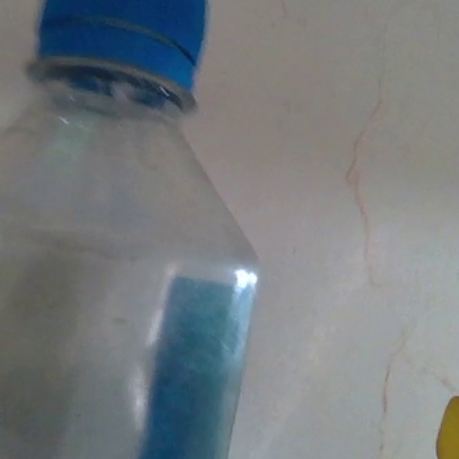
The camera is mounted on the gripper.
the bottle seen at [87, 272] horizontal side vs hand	left
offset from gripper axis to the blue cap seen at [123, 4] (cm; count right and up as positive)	-0.7, 6.6
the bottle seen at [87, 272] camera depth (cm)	12.4
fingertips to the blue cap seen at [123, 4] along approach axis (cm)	2.4
